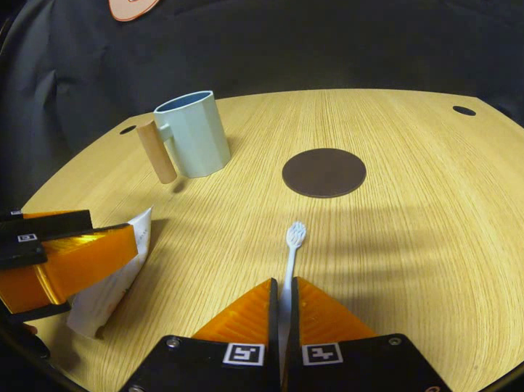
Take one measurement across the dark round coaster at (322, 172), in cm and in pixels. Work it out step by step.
True span: about 8.7 cm
Edges: (282, 172), (366, 172)
Span in pixels = 366 - 282 = 84 px
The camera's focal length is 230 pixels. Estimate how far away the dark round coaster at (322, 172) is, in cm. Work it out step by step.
Distance from the camera = focal length * true span / span in pixels = 230 * 8.7 / 84 = 23.8 cm
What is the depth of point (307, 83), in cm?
47.9
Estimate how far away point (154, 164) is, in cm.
21.4
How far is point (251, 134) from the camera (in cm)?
33.5
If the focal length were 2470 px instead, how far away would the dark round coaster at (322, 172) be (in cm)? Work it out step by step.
Distance from the camera = focal length * true span / span in pixels = 2470 * 8.7 / 84 = 255.8 cm
